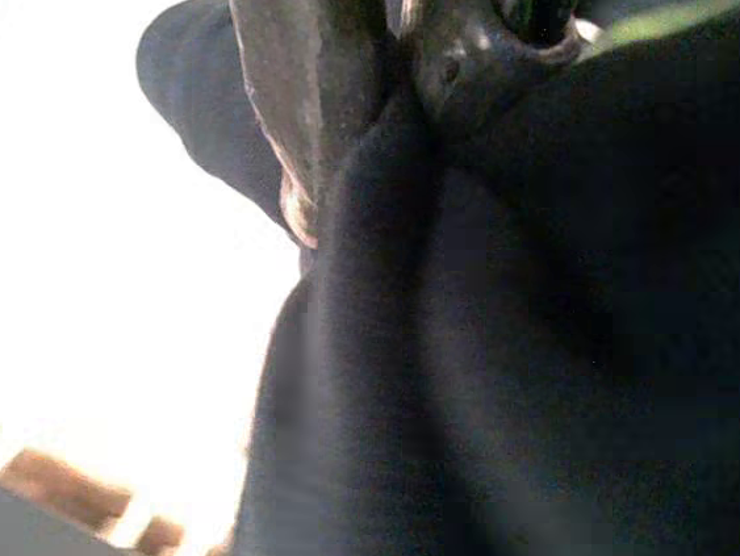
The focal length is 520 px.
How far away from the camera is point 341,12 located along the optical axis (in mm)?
55

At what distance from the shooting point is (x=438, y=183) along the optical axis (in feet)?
0.206

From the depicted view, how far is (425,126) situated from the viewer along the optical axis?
65 millimetres

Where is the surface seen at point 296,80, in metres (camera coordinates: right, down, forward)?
(-0.009, -0.023, 0.062)

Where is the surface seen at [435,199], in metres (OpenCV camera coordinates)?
(0.008, -0.009, 0.062)

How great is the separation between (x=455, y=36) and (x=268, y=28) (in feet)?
0.069

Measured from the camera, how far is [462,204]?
6.1 centimetres

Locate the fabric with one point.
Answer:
[531,351]

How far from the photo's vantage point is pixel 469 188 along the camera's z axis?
0.204 ft

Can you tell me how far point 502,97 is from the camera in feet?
0.203

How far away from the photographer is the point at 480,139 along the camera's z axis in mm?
65

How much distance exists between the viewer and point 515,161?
2.48 inches
